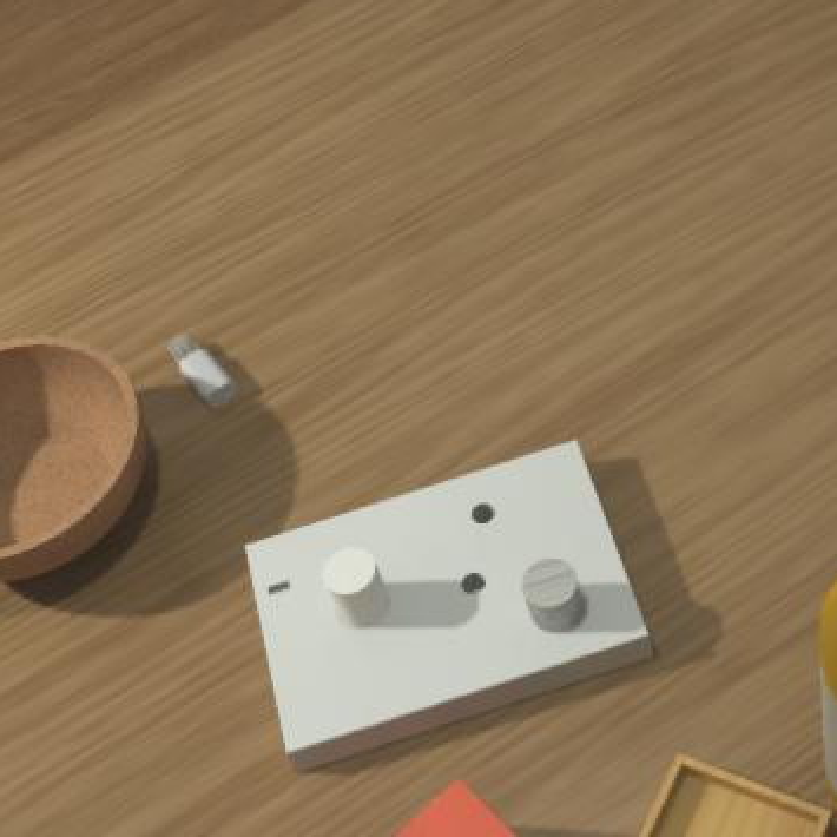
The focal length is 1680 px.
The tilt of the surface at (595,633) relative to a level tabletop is 0 degrees.
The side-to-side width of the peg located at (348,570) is 21 millimetres.
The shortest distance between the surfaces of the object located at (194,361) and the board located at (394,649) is 92 millimetres.
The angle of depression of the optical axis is 52 degrees.
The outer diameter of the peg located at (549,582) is 22 millimetres.
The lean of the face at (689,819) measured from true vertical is 90 degrees.
